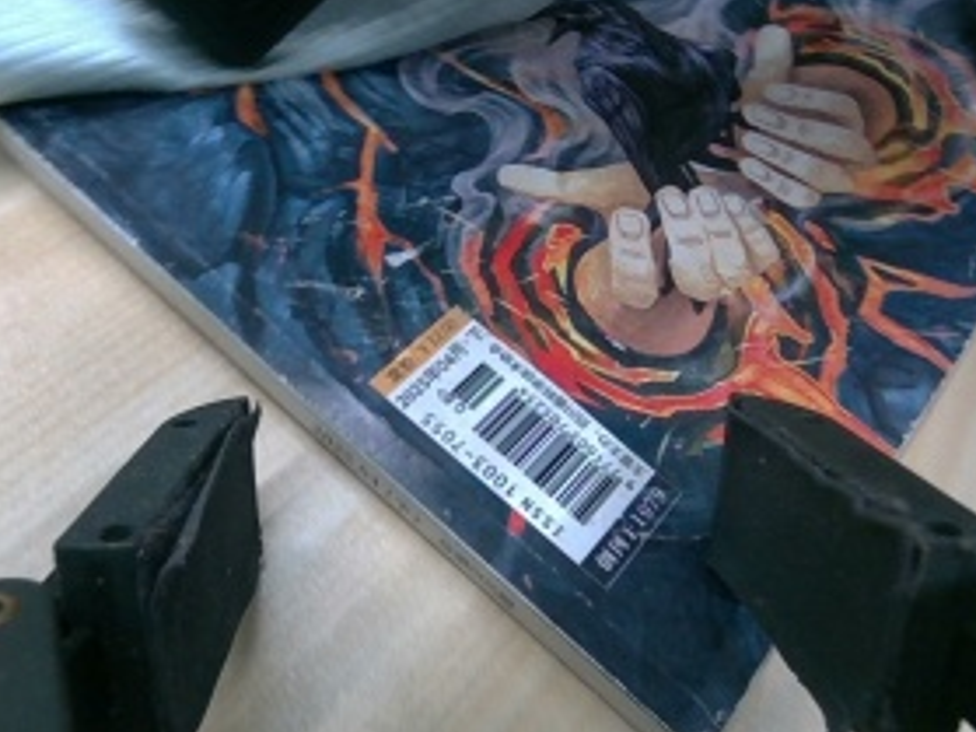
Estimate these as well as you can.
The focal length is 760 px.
the barcode label at (526, 436) major axis length (cm):
4.1
the barcode label at (526, 436) depth value (cm):
11.6
